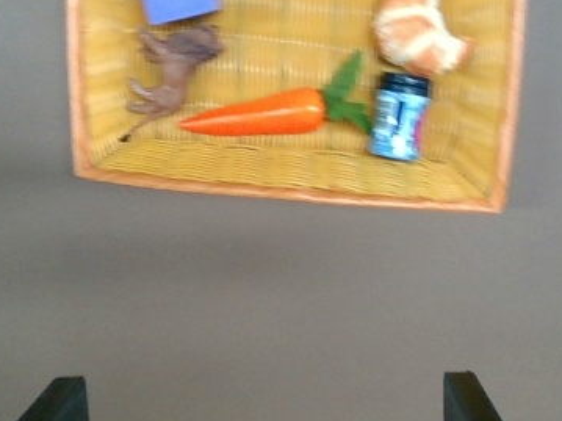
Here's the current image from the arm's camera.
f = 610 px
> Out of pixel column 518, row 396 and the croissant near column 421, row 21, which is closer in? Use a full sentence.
Of pixel column 518, row 396 and the croissant near column 421, row 21, the lower depth value goes to the croissant near column 421, row 21.
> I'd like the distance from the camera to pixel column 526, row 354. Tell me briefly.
Pixel column 526, row 354 sits 63.3 cm from the camera.
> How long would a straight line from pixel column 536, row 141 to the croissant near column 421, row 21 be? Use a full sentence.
The distance of pixel column 536, row 141 from the croissant near column 421, row 21 is about 17.1 cm.
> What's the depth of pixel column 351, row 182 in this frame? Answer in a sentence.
The camera's distance to pixel column 351, row 182 comes out to 56.2 cm.
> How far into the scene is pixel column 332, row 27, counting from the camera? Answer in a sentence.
The camera's distance to pixel column 332, row 27 comes out to 57.4 cm.
